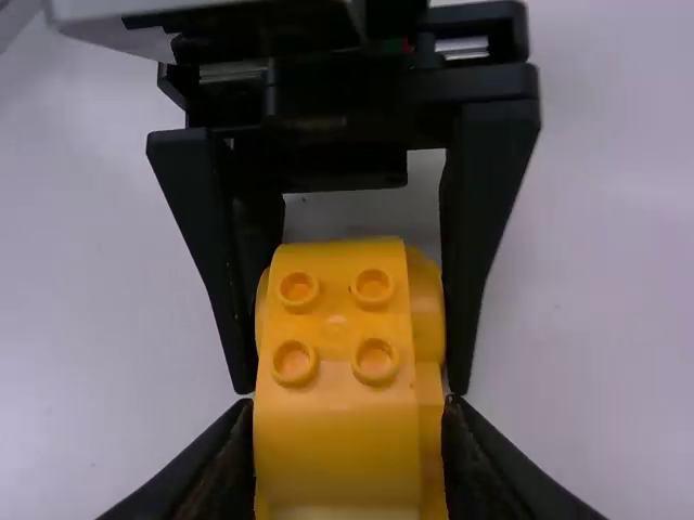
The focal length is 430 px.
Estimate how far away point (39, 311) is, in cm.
17.1
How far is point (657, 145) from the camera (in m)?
0.189
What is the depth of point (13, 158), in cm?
22.9
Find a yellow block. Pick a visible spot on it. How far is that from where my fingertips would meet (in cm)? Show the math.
Where the fingertips would meet: at (351, 420), depth: about 9.5 cm
Yellow block: at (348, 408), depth: about 8.4 cm
Forward = object depth - fingertip depth = 8.4 - 9.5 = -1.1 cm
Right of the fingertips: about -0.1 cm
Down from the fingertips: about -0.6 cm
Total distance = sqrt(forward^2 + right^2 + down^2) = sqrt((-1.1)^2 + (-0.1)^2 + (-0.6)^2) = 1.3 cm
